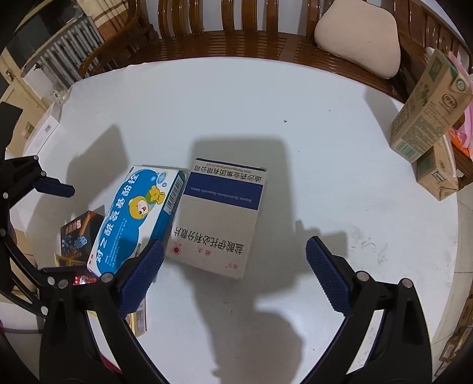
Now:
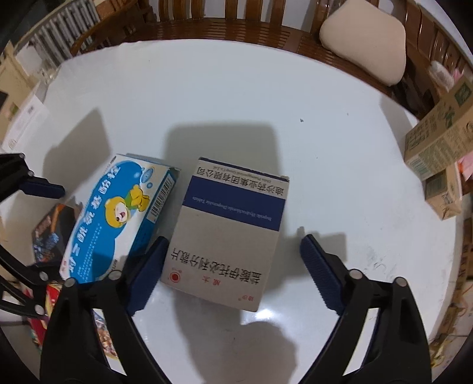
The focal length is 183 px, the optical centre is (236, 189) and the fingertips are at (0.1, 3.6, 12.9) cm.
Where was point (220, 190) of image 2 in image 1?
[212, 181]
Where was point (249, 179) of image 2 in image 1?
[234, 171]
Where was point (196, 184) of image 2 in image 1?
[194, 177]
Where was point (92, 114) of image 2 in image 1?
[110, 129]
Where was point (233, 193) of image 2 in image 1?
[221, 182]
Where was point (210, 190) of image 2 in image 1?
[204, 182]
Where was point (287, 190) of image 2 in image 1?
[264, 178]
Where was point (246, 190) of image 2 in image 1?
[231, 180]
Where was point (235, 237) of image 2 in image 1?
[223, 216]
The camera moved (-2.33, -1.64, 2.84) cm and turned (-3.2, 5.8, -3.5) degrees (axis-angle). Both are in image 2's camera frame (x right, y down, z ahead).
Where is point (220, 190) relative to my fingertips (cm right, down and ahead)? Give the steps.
Match in image 1: (212, 181)
Lens distortion: small
Corrected for the turn = (212, 181) rotated by (3.2, -5.8, 3.5) degrees = (194, 168)
Shift in x = 194 − 220 = -26 px
Pixels from centre = 194 − 236 = -42 px
Depth = (focal length × move right − pixels from centre × move ahead) / shift = (183 × (-2.33) − (-42) × 2.84) / (-26) = (-426.39 − (-119.28)) / (-26) = -307.11 / (-26) = 11.8 cm
Right of the camera = (x − centre x) × depth / focal length = (220 − 236) × 11.8 / 183 = -1.0 cm
Down from the camera = (y − centre y) × depth / focal length = (190 − 189) × 11.8 / 183 = 0.1 cm
From the fingertips = (right, down, depth) − fingertips = (-1.0, 0.1, 11.8) − (0.1, 3.6, 12.9) = (-1.1, -3.5, -1.1) cm
Between the fingers? no
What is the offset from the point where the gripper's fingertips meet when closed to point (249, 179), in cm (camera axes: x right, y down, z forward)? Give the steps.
Match in image 1: (234, 171)
Lens distortion: small
Corrected for the turn = (234, 171) rotated by (3.2, -5.8, 3.5) degrees = (217, 160)
Shift in x = 217 − 249 = -32 px
Pixels from centre = 217 − 236 = -19 px
Depth = (focal length × move right − pixels from centre × move ahead) / shift = (183 × (-2.33) − (-19) × 2.84) / (-32) = (-426.39 − (-53.96)) / (-32) = -372.43 / (-32) = 11.6 cm
Right of the camera = (x − centre x) × depth / focal length = (249 − 236) × 11.6 / 183 = 0.8 cm
Down from the camera = (y − centre y) × depth / focal length = (179 − 189) × 11.6 / 183 = -0.6 cm
From the fingertips = (right, down, depth) − fingertips = (0.8, -0.6, 11.6) − (0.1, 3.6, 12.9) = (0.7, -4.2, -1.3) cm
Between the fingers? no
